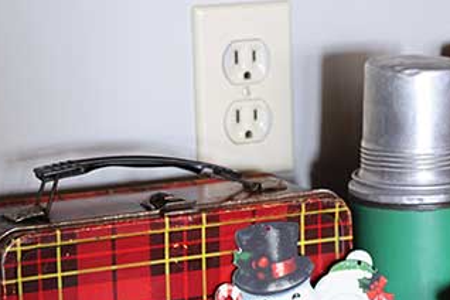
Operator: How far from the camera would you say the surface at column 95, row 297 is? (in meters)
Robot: I'd say 1.33 meters.
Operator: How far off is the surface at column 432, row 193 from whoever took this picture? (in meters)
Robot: About 1.40 meters from the camera.
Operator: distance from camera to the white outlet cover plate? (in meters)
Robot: Depth: 1.47 meters.
